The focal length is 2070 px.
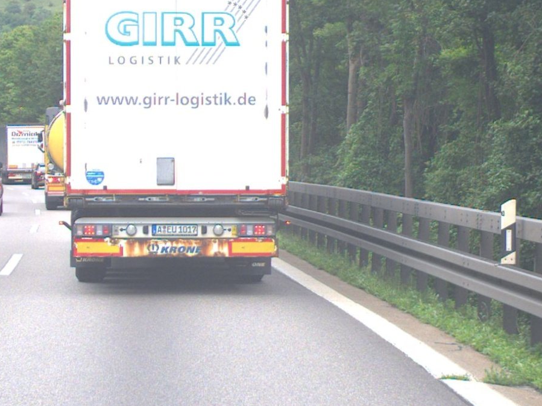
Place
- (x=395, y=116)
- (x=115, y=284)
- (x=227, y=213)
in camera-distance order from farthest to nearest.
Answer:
(x=395, y=116) → (x=227, y=213) → (x=115, y=284)

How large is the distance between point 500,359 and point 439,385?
2.64 m

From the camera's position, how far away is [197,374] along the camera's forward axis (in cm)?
1486

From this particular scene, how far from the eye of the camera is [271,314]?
67.7ft

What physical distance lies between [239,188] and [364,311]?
2.34 metres

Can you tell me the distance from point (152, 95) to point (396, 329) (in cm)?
506

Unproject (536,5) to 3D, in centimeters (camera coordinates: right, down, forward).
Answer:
(496, -366, 3889)

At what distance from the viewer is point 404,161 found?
184 ft

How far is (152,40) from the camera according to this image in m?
22.6

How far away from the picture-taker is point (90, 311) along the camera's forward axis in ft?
68.2

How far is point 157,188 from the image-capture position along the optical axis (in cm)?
2264

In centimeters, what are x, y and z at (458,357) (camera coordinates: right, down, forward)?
(150, 123, 1656)

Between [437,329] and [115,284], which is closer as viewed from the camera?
[437,329]

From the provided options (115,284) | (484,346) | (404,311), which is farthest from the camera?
(115,284)

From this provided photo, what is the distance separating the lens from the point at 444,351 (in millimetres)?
17043

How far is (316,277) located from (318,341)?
8758 mm

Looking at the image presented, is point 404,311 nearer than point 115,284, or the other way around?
point 404,311

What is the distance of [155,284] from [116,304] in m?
3.04

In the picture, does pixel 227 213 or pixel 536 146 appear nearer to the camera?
pixel 227 213

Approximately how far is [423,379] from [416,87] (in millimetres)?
31915

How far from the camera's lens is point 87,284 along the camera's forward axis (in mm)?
24859

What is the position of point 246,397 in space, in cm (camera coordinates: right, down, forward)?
(-16, 127, 1358)

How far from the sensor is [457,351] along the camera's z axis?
676 inches
